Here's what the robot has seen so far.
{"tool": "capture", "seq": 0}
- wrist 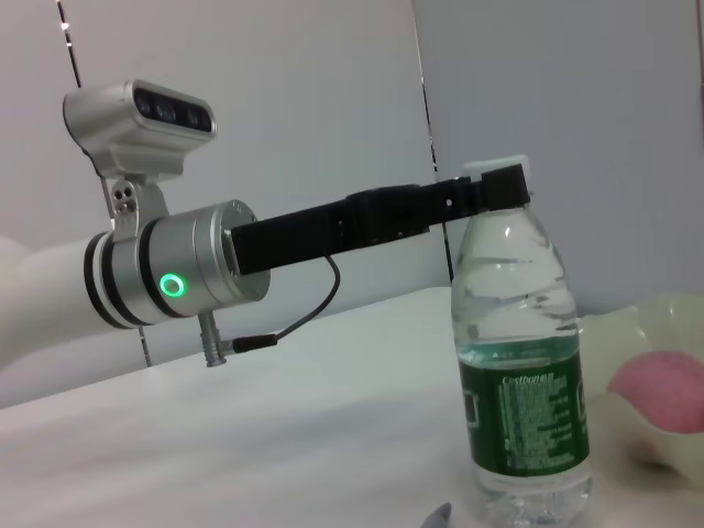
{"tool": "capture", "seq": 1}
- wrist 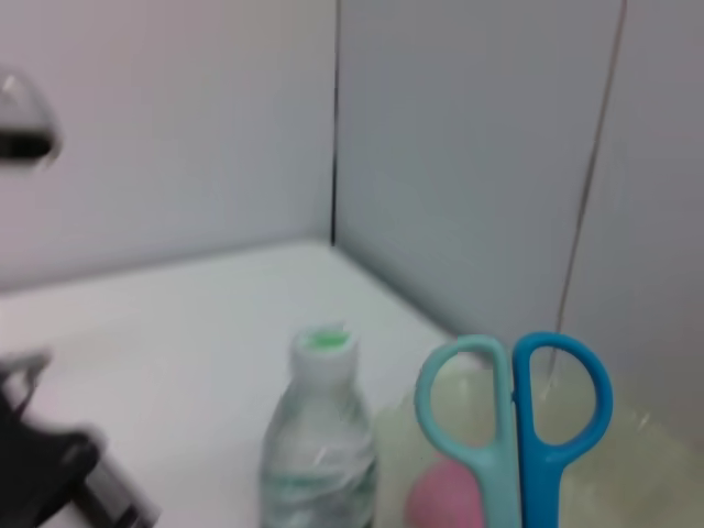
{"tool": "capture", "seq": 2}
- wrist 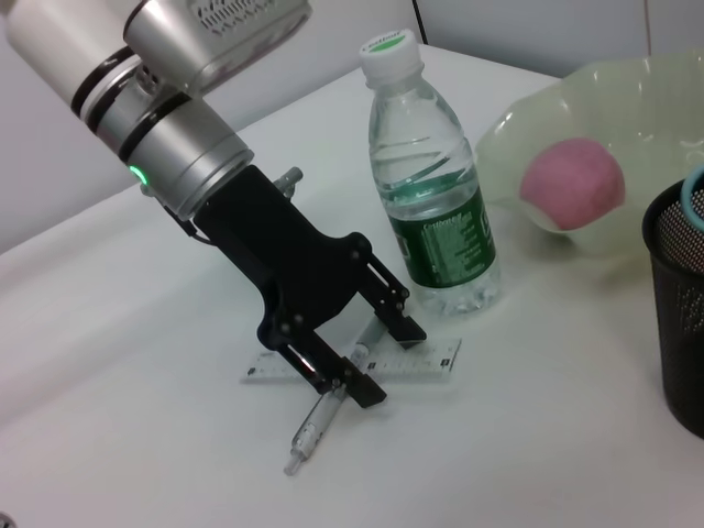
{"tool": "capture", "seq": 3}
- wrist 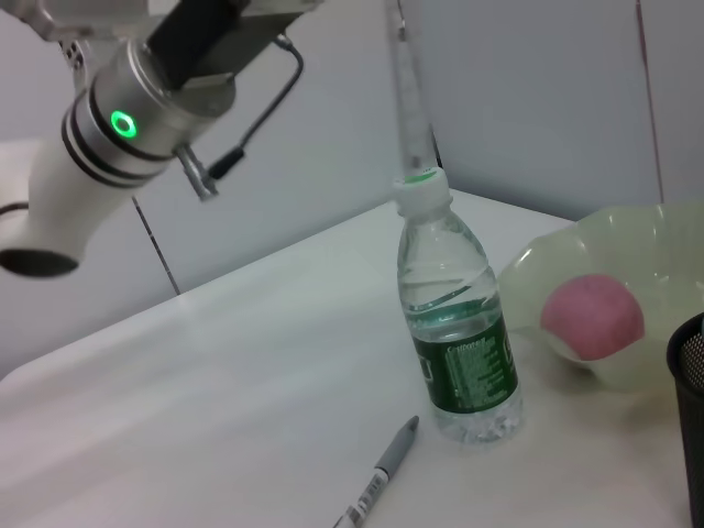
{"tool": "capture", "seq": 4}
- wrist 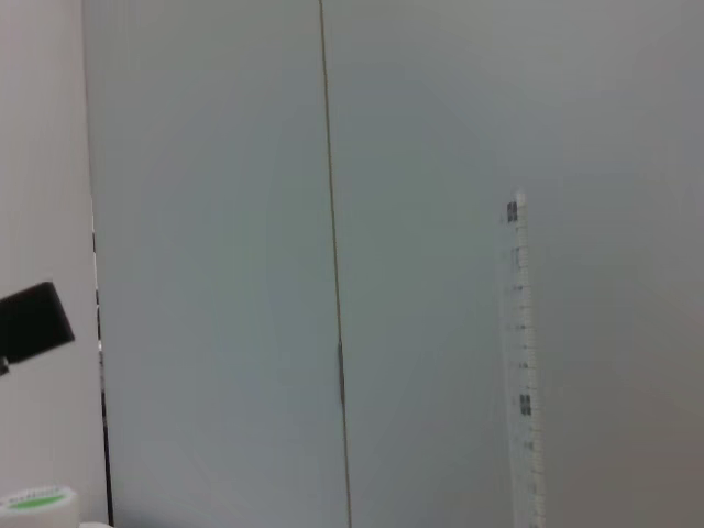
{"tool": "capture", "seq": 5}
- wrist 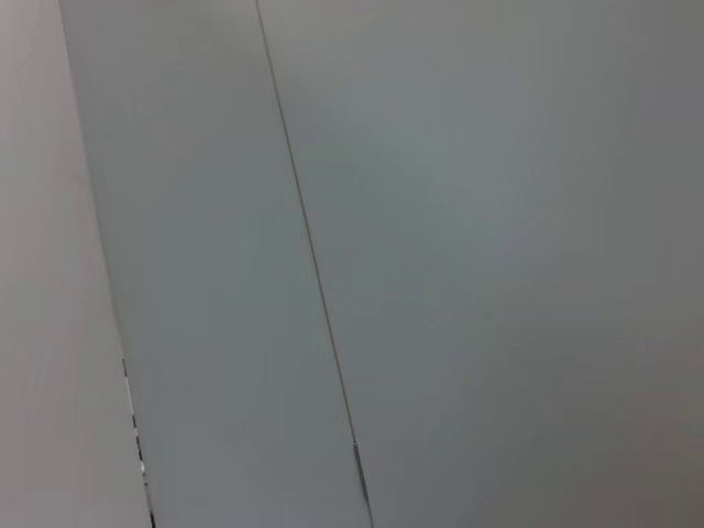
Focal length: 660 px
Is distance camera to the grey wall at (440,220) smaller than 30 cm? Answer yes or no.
no

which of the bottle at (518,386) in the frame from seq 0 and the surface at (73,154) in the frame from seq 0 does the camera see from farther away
the surface at (73,154) in the frame from seq 0

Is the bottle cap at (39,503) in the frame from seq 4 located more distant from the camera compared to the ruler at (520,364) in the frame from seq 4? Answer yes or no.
no

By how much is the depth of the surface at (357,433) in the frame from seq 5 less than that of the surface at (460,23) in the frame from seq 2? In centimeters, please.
23.9 cm

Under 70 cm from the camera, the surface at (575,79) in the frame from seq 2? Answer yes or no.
yes

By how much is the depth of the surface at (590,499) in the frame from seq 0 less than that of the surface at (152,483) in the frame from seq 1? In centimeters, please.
10.9 cm

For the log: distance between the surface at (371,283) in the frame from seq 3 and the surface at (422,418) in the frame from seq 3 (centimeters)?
24.7 cm

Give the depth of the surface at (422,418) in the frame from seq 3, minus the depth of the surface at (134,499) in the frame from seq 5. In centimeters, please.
-35.0 cm

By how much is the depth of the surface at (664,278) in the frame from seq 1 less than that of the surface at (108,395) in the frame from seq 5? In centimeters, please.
37.4 cm

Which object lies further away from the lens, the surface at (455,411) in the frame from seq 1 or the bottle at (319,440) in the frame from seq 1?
the surface at (455,411) in the frame from seq 1

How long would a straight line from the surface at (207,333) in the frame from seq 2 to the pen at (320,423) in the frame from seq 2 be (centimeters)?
15.8 cm

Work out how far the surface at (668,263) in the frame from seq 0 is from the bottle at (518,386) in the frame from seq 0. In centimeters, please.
32.0 cm

